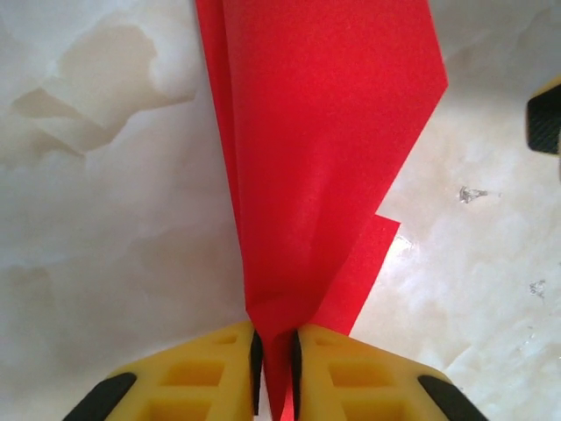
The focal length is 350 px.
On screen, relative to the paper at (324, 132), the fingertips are lower.
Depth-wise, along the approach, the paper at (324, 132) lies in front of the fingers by 2.5 cm.
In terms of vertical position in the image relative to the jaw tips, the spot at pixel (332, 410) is further down.
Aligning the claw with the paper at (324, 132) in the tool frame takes 1.3 cm right and 5.1 cm up.
